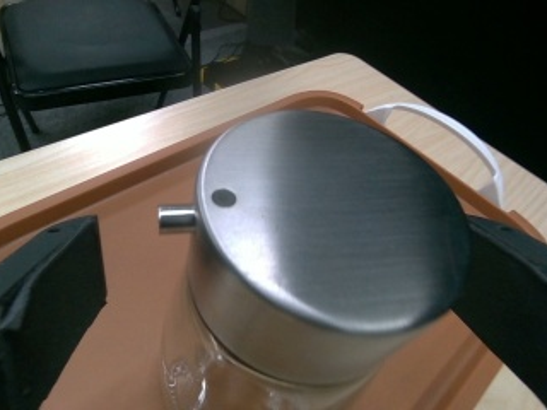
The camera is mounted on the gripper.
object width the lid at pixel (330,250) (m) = 0.043
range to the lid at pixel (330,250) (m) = 0.058
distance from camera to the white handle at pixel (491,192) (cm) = 20.8
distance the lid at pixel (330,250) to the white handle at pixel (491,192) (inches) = 7.8
